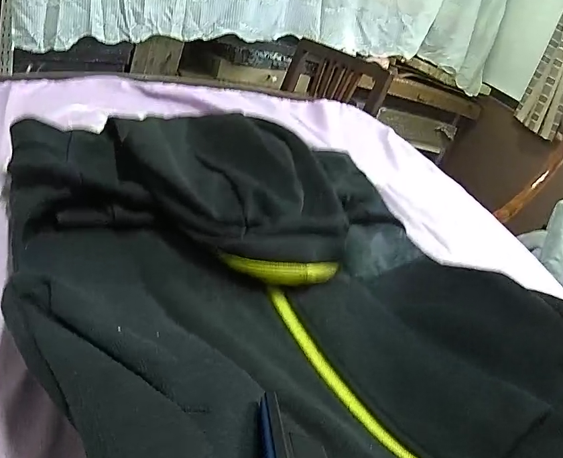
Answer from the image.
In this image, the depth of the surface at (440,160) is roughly 183.1 centimetres.
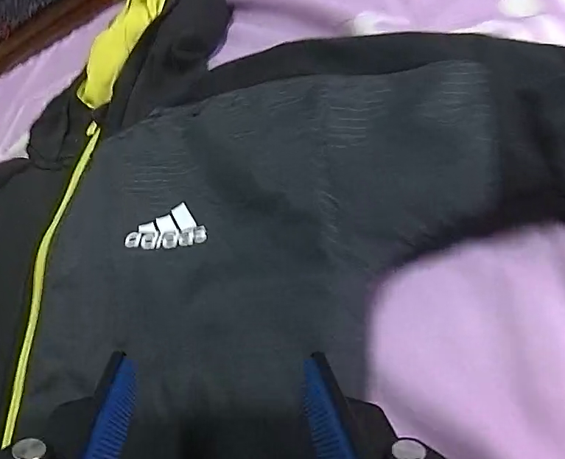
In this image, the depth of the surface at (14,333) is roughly 22.5 centimetres.
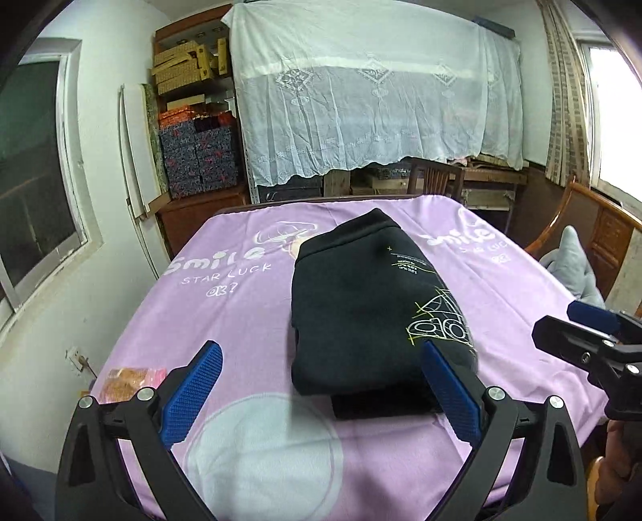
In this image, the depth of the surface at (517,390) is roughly 22.8 centimetres.
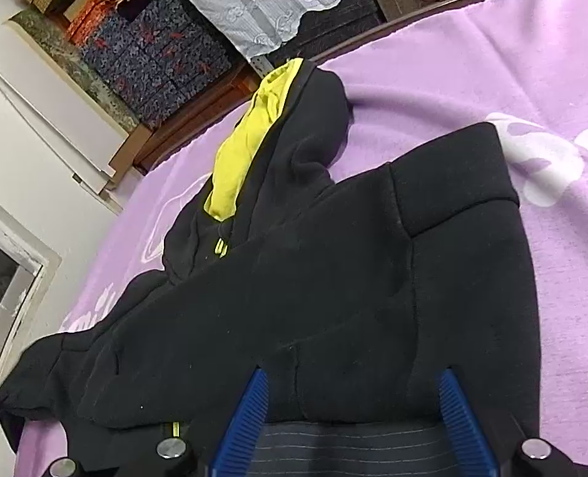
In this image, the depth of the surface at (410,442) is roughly 12.6 centimetres.
